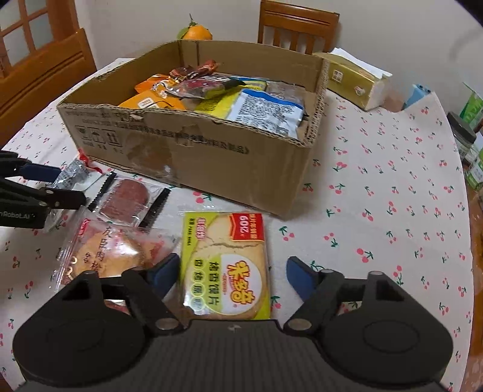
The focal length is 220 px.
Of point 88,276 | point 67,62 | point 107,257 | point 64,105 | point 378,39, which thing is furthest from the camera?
point 378,39

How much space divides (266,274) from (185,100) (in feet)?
0.628

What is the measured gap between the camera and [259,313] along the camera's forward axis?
12.5cm

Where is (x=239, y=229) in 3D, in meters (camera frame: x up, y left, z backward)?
(-0.015, -0.003, -0.156)

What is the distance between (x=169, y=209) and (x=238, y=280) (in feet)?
0.291

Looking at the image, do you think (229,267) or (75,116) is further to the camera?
(75,116)

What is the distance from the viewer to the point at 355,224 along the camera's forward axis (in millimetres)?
181

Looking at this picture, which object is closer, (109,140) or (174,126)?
(174,126)

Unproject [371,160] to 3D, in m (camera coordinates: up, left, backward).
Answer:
(0.057, -0.166, -0.232)

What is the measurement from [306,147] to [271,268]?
0.089 metres

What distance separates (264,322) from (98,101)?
0.945ft

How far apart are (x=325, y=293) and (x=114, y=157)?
21.5 cm

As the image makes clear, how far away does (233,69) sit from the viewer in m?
0.318

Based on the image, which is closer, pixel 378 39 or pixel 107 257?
pixel 107 257

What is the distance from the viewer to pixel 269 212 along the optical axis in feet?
0.610

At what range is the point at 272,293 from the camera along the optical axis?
0.484 feet

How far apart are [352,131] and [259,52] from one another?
182 millimetres

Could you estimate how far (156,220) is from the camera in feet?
0.585

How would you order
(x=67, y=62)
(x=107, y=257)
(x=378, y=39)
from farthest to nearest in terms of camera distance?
1. (x=378, y=39)
2. (x=67, y=62)
3. (x=107, y=257)

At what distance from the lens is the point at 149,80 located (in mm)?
267

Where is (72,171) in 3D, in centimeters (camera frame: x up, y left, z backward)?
(3.7, 17.0, -18.8)

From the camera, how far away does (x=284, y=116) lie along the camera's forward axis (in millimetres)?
219

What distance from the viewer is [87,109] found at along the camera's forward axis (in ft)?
0.498
